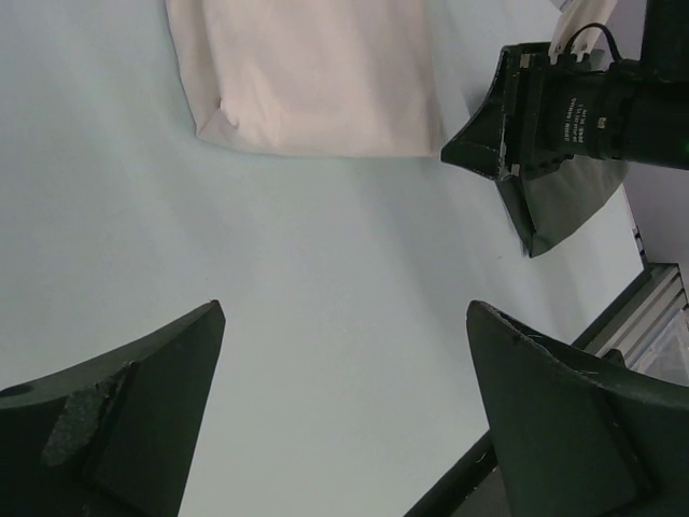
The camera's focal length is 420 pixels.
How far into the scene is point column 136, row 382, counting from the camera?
Maybe 8.9 cm.

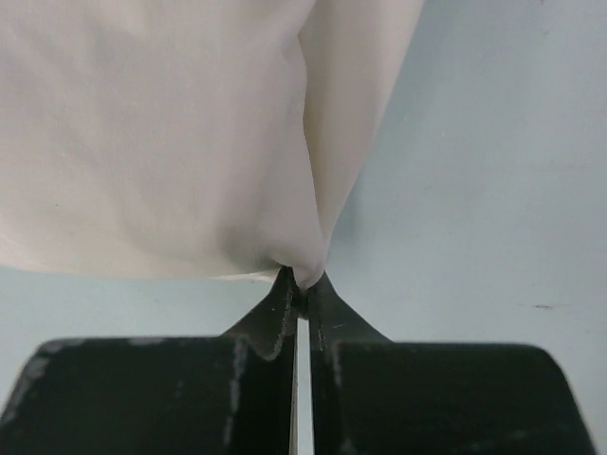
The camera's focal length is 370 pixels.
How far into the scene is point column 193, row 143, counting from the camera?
Maybe 14.2 cm.

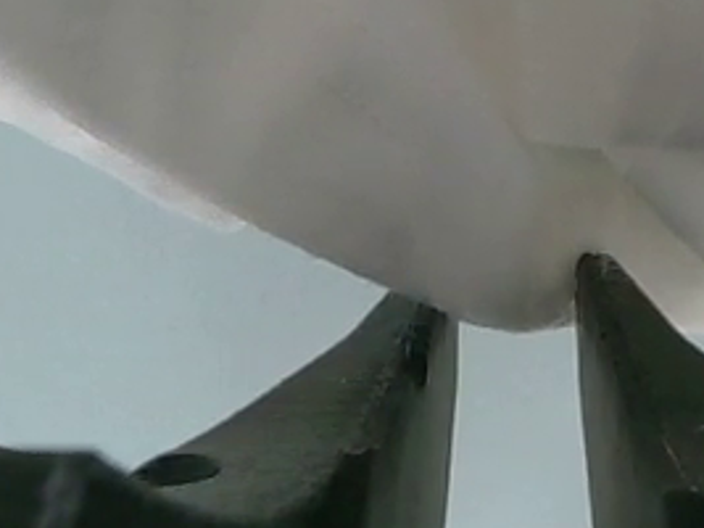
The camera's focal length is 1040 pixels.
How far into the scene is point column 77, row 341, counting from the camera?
Maybe 22.7 cm.

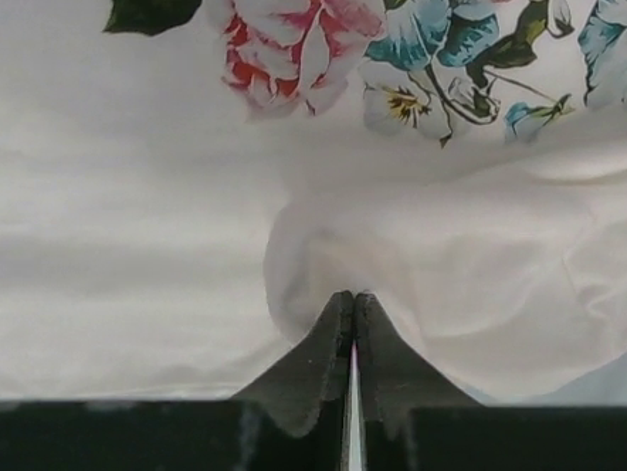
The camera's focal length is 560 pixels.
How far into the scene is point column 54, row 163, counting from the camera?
Maybe 17.2 cm.

